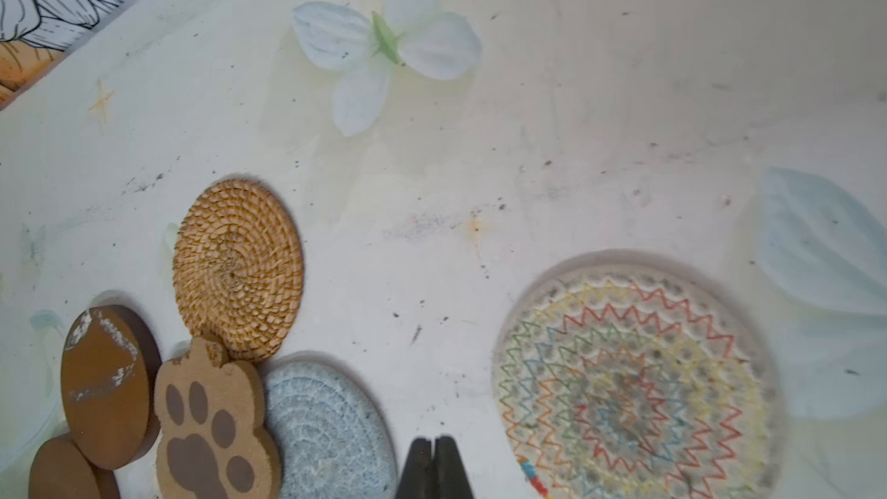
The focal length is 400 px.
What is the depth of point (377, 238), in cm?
21.7
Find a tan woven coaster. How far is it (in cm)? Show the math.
Position in the image: (237, 266)
Edges: (226, 346), (252, 182)
Size in the image = sqrt((252 - 226)^2 + (346 - 182)^2) = 166 px
True size: about 9.9 cm
Depth = focal length * true size / size in the image = 400 * 9.9 / 166 = 23.9 cm
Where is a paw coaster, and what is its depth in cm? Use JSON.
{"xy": [217, 459], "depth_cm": 25.3}
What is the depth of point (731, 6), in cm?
15.3
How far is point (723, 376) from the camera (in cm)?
15.3
